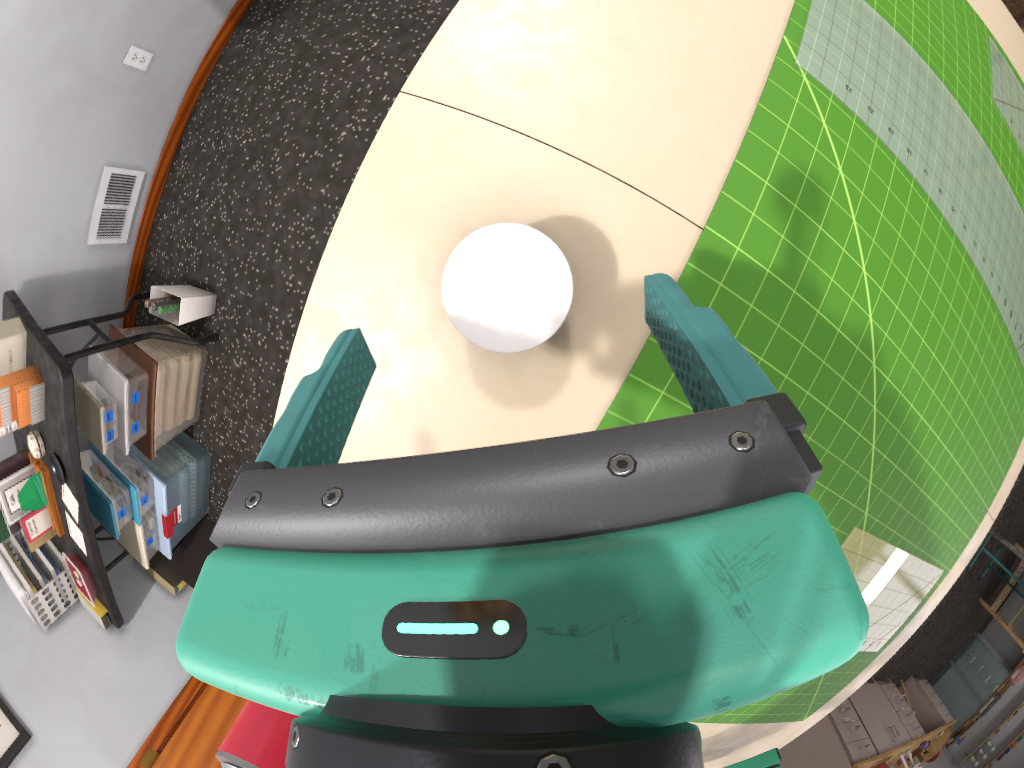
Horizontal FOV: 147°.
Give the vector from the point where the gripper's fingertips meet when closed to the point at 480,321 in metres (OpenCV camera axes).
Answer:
(-0.010, -0.005, 0.030)

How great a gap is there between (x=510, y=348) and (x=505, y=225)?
0.056 metres

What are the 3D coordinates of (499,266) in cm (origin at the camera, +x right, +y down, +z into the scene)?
(-0.6, -5.3, 17.4)

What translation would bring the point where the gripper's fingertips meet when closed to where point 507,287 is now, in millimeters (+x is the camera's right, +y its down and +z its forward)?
(2, -19, 25)

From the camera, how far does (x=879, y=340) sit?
21.0cm

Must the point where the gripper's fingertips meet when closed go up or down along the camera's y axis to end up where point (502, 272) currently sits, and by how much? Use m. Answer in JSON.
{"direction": "up", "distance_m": 0.026}

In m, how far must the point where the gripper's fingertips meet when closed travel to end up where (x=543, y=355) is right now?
0.086

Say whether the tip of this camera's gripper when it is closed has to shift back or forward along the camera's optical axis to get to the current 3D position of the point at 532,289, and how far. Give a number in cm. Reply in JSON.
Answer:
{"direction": "forward", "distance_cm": 2.5}

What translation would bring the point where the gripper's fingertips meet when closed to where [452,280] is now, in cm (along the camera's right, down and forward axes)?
(-2.3, -2.3, 2.6)

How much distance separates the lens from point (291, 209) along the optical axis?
3.571ft

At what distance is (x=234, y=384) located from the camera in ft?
4.158

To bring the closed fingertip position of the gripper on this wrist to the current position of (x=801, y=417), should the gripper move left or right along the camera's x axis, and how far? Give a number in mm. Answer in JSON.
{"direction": "right", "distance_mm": 67}

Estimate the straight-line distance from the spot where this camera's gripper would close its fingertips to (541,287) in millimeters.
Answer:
35

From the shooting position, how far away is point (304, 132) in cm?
101.5

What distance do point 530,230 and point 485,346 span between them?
0.186ft

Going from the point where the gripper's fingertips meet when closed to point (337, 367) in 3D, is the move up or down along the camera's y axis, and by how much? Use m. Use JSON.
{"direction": "down", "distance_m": 0.018}

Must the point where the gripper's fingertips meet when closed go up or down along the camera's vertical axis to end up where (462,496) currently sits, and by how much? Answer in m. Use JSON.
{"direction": "down", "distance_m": 0.042}

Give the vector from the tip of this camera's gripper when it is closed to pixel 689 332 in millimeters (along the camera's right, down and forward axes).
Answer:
(55, 9, -45)

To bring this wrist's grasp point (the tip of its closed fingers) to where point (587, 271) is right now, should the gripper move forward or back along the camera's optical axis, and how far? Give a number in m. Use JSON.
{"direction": "forward", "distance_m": 0.068}

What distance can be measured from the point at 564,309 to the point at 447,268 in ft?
0.185
